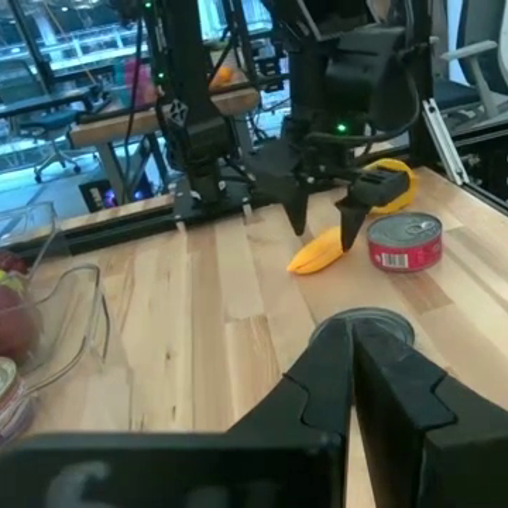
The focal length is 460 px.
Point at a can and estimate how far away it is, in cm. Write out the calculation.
Location: (404, 233)
Edge pixels: (369, 242), (440, 242)
Apparent size = 440 - 369 = 71 px
Physical size: about 7.7 cm
Depth = focal length * physical size / apparent size = 460 * 7.7 / 71 = 49.9 cm
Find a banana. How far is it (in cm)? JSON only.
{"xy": [319, 253], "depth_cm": 52.7}
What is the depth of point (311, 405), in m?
0.064
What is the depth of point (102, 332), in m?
0.363
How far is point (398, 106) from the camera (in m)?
0.372
